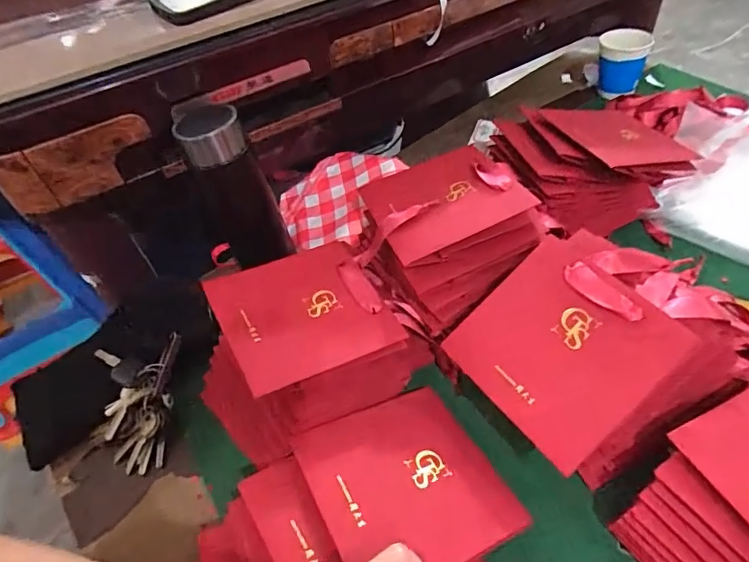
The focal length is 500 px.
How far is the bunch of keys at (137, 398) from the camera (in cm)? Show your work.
Edge pixels: (176, 333), (127, 474)
True span ≈ 14.1 cm
Span in pixels = √((176 - 127)² + (474 - 333)²) = 149 px
Distance = focal length × true span / span in pixels = 500 × 14.1 / 149 = 47.3 cm
